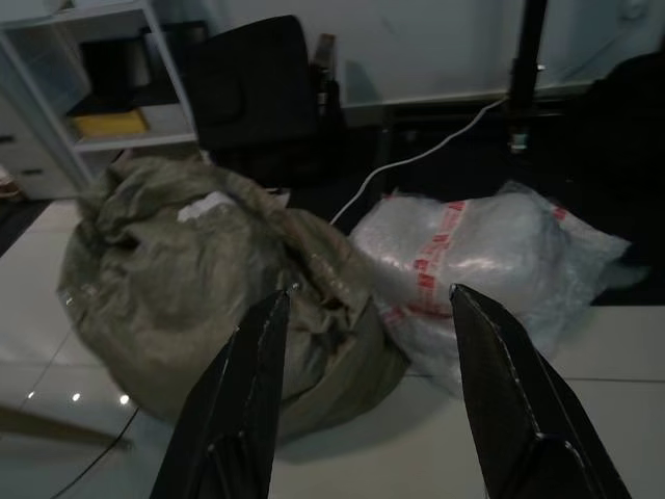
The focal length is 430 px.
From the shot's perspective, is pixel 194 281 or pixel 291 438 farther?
pixel 291 438

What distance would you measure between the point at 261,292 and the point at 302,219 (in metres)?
0.187

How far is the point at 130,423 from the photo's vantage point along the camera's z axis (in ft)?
3.265

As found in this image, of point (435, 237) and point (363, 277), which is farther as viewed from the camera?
point (435, 237)

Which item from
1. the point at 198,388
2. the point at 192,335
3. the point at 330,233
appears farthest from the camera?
the point at 330,233

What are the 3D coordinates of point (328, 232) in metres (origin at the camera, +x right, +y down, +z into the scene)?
(-0.014, -0.032, 0.828)

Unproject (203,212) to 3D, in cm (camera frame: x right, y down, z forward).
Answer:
(-22.6, -6.2, 72.7)

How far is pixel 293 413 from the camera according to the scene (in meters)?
0.739

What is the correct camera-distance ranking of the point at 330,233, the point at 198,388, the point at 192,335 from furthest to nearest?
the point at 330,233 > the point at 192,335 > the point at 198,388

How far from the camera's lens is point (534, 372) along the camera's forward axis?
0.078m

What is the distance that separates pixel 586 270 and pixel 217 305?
31.91 inches

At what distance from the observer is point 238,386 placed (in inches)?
2.99

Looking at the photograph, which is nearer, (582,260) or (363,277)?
(363,277)

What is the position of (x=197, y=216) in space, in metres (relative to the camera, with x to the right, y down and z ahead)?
(-0.234, -0.055, 0.726)

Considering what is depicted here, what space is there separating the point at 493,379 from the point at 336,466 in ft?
2.814

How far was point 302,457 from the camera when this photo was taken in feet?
2.837

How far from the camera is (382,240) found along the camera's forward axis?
91.1cm

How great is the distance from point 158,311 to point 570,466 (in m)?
0.689

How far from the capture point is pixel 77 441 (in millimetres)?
864

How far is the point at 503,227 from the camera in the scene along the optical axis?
31.71 inches

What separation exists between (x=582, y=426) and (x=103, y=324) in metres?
0.765

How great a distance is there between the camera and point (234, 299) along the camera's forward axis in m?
0.667
